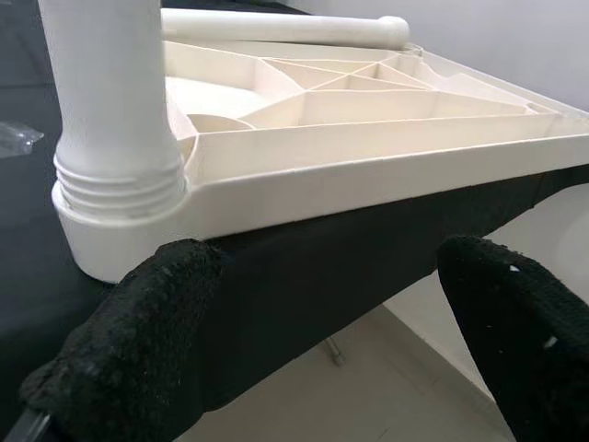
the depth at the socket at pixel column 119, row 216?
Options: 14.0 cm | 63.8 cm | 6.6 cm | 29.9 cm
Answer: 14.0 cm
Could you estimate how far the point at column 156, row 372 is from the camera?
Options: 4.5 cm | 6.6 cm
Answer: 6.6 cm
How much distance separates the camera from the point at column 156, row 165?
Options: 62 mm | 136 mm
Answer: 136 mm
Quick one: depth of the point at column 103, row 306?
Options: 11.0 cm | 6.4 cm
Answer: 6.4 cm
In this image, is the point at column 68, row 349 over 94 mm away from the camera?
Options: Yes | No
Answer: No
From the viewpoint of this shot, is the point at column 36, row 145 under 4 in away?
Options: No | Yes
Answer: No
